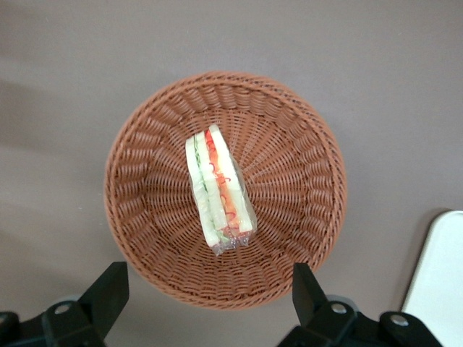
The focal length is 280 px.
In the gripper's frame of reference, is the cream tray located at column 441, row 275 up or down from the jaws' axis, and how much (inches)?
It's 5.0in down.
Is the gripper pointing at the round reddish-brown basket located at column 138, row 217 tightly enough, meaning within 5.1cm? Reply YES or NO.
NO
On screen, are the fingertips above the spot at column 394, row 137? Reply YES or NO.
NO.
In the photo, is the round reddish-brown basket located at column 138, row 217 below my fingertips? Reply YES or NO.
NO.
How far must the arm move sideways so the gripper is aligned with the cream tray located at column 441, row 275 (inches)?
Approximately 12.4in to the right.
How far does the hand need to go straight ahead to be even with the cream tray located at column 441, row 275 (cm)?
22.1cm more.
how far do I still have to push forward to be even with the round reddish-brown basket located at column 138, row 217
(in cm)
Still 20.8cm.
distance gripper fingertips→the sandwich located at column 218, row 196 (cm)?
12.4cm in a straight line.
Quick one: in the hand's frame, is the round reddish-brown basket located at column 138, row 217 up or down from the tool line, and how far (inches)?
The gripper should go 1.4in down.
